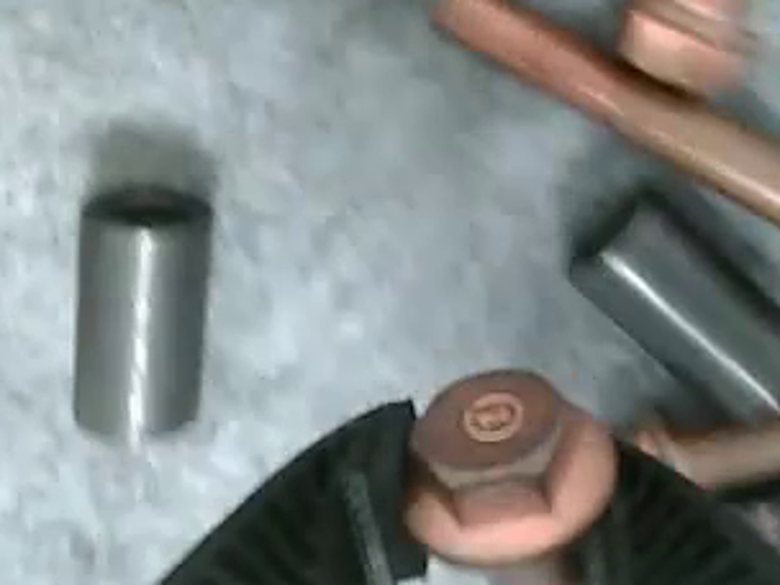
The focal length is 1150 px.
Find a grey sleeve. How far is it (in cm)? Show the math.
Pixel: (144, 309)
Endpoints: (138, 445), (147, 184)
Size in pixels = √((147 - 138)² + (445 - 184)²) = 261 px
Actual size ≈ 3.7 cm
Depth = focal length · actual size / size in pixels = 1150 · 3.7 / 261 = 16.3 cm
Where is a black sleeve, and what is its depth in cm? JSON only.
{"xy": [686, 304], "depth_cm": 16.0}
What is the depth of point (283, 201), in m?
0.169
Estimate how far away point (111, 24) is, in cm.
15.8
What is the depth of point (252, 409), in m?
0.183
